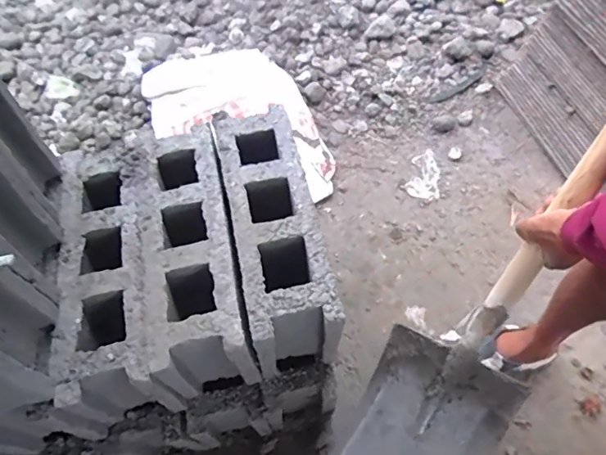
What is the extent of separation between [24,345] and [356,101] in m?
1.09

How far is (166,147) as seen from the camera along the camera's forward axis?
0.76 metres

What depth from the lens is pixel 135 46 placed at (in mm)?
1555

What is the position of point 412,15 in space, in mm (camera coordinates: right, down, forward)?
(376, -728, 1597)

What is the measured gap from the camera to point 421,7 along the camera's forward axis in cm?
161.9

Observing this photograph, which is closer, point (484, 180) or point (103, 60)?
point (484, 180)

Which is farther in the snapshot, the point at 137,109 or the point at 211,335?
the point at 137,109

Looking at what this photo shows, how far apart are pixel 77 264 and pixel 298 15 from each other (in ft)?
4.03

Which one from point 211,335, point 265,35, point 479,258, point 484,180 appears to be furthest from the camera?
point 265,35

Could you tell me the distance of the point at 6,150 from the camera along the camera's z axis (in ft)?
1.81

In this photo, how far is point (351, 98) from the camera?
1.39m

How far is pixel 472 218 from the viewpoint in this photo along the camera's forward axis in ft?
3.78

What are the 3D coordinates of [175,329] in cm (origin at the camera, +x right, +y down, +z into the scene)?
(-16.3, 13.0, 59.4)

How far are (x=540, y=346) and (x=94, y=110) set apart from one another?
4.370 ft

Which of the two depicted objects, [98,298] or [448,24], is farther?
[448,24]

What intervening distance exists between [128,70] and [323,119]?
0.66m

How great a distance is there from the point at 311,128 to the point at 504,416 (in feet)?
2.81

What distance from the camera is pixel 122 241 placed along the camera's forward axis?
67.3 cm

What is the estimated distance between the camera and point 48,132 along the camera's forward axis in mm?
1373

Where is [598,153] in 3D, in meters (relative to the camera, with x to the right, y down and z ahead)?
(0.322, -0.081, 0.506)

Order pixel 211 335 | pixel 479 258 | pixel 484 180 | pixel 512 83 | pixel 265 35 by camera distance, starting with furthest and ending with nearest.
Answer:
pixel 265 35 > pixel 512 83 > pixel 484 180 > pixel 479 258 > pixel 211 335

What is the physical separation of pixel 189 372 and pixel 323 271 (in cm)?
27.9

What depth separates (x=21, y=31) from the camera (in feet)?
5.65
